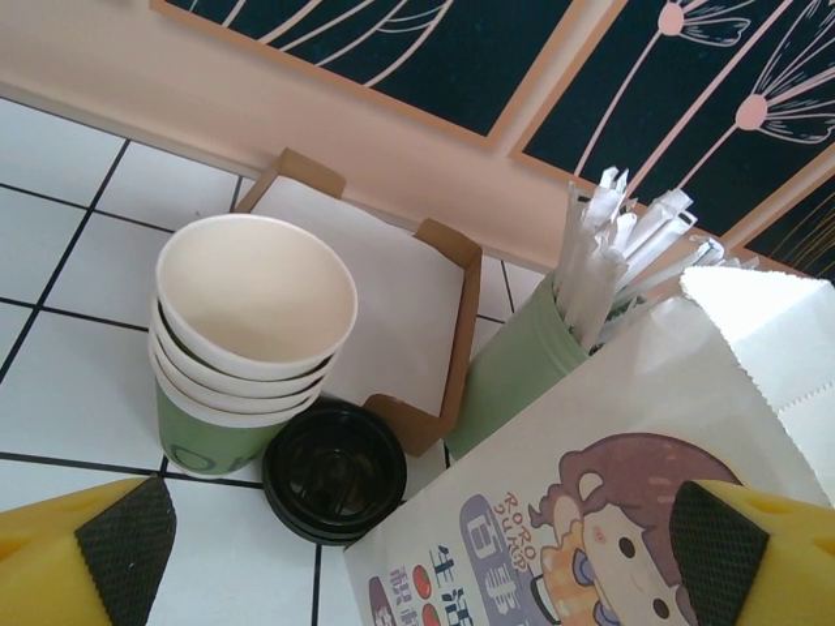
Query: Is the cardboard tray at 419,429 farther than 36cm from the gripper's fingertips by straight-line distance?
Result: no
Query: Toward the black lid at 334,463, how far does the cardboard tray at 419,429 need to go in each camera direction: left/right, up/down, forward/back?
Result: left by 5.6cm / down by 1.7cm / back by 2.7cm
